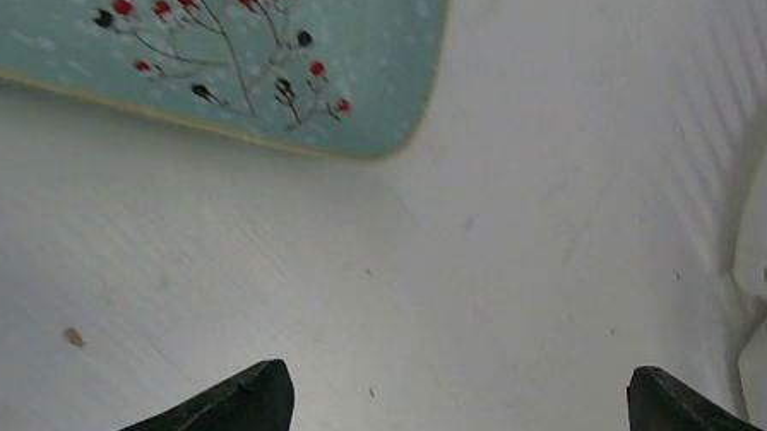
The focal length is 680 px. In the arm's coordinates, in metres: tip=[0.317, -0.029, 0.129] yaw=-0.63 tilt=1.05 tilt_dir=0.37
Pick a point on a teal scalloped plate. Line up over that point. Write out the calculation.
Teal scalloped plate: at (274, 14)
Spot straight below the gripper: (245, 335)
Offset right in the image ≈ 0.005 m
Offset up in the image ≈ 0.107 m
Image right, in the arm's axes = (cos(yaw), sin(yaw)) = (cos(-0.63), sin(-0.63)) = (0.808, -0.589)
Image up, in the arm's axes = (-sin(yaw), cos(yaw)) = (0.589, 0.808)
Move = offset right × image right + offset up × image up = 0.005 × (0.808, -0.589) + 0.107 × (0.589, 0.808) = (0.067, 0.084) m
Goal = tip + move = (0.317, -0.029) + (0.067, 0.084) = (0.384, 0.055) m
Length of the move = √(0.067² + 0.084²) = 0.107 m
Lined up to begin with (within 0.02 m)? 0.107 ≥ 0.02, so no
